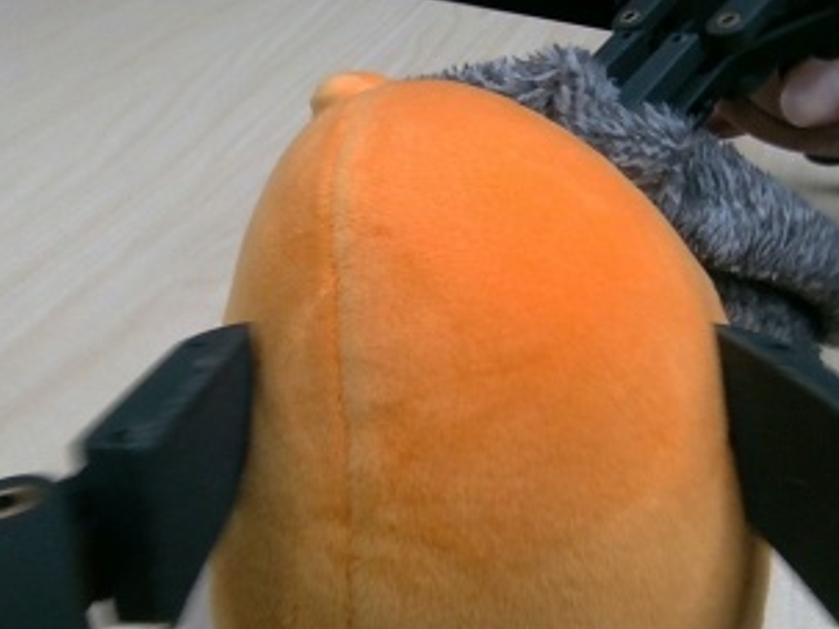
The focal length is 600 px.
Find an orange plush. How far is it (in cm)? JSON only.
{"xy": [491, 505], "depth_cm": 7.6}
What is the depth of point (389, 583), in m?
0.074
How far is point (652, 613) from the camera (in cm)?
7.5
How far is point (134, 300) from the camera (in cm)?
23.0
